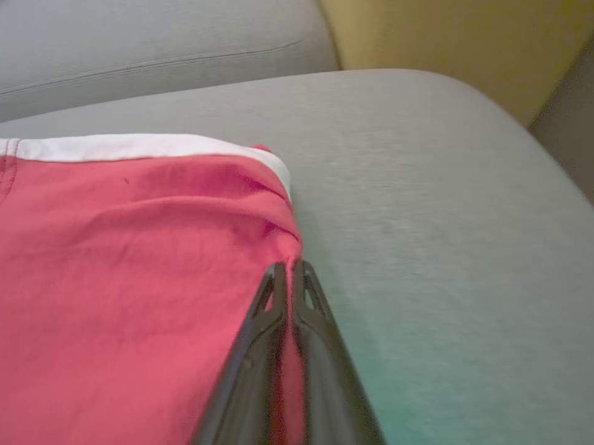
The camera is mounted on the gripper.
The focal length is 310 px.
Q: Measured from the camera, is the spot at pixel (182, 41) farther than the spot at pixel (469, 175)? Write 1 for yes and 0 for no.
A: 1
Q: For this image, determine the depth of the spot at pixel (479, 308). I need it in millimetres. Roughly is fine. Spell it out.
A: one hundred fifty-four millimetres
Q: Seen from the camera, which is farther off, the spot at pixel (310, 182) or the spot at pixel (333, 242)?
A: the spot at pixel (310, 182)
